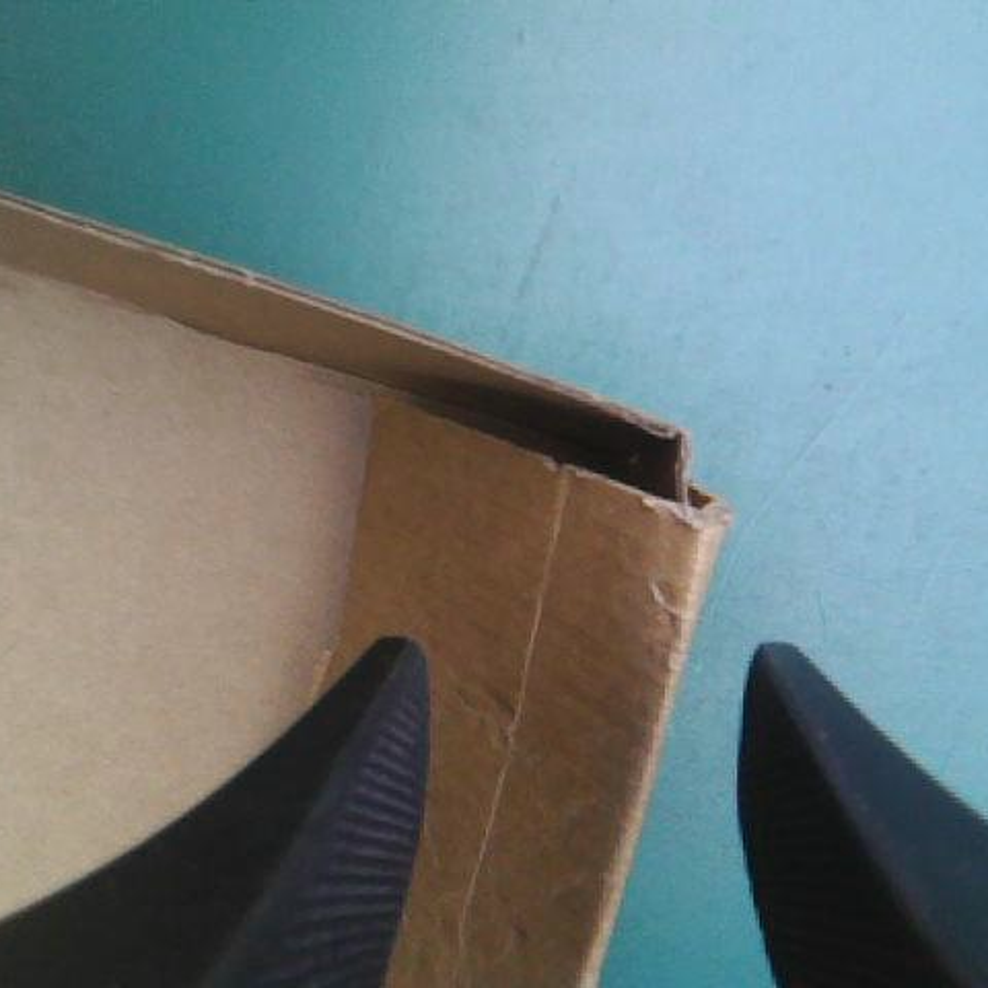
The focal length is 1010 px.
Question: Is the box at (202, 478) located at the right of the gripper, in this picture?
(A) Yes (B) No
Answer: (B) No

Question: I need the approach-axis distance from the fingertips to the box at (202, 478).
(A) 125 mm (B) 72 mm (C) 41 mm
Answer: (A) 125 mm

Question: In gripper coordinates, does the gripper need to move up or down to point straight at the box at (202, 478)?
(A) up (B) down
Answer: (B) down

